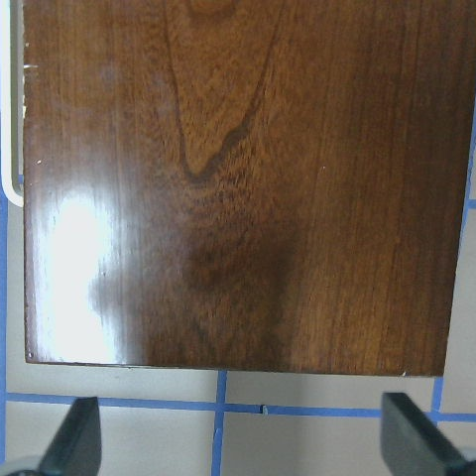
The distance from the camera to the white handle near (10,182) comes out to 0.321 m.
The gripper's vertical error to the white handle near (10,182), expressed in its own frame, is 0.078 m up.
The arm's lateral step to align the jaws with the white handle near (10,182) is 0.147 m to the left.
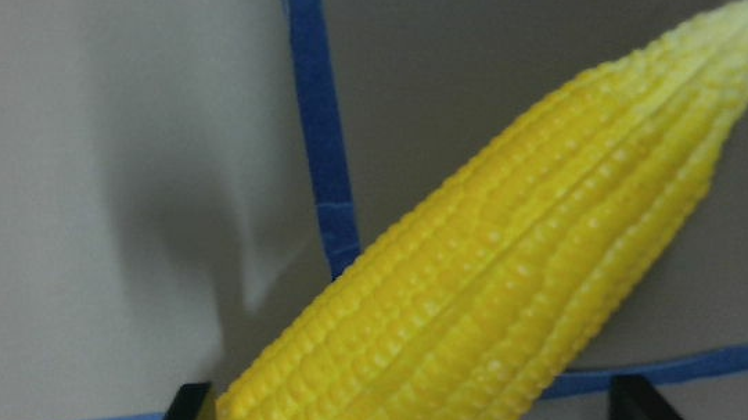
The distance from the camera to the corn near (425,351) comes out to 0.136 m.
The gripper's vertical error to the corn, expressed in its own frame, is 0.020 m up.
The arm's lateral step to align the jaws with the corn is 0.002 m to the right.
